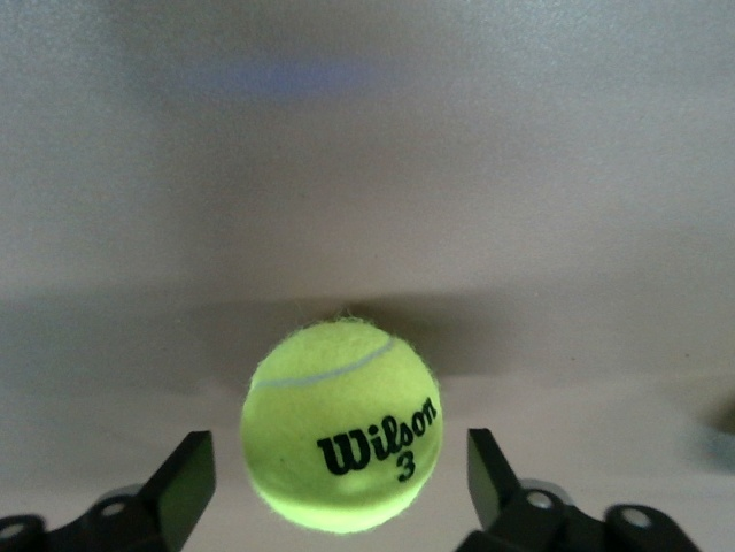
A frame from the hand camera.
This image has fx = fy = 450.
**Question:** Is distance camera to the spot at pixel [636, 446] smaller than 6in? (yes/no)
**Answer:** no

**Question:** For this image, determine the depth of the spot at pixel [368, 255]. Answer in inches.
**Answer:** 6.1in

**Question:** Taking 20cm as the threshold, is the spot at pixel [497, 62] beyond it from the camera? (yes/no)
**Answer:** no

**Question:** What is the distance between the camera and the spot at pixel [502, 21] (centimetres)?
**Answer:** 11.8cm

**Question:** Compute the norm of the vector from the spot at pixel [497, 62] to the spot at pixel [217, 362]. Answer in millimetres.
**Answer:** 148mm

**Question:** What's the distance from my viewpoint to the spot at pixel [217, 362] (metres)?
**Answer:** 0.182m

